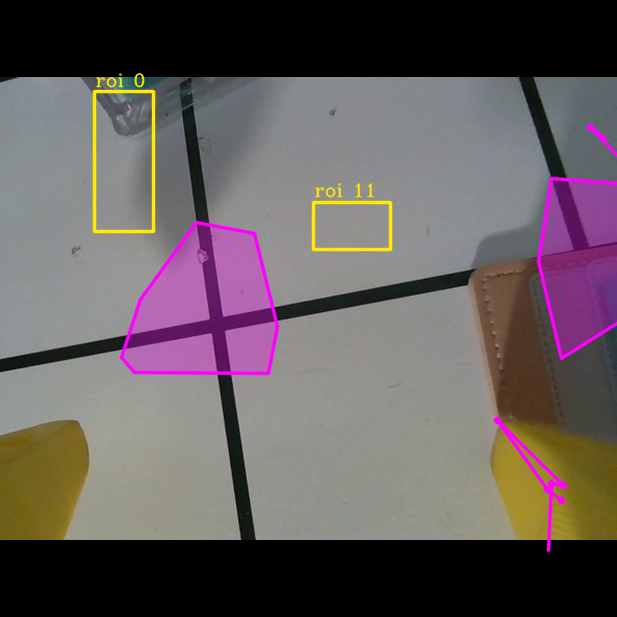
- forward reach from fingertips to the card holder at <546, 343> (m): 0.02
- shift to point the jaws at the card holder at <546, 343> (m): right: 0.07; up: 0.01
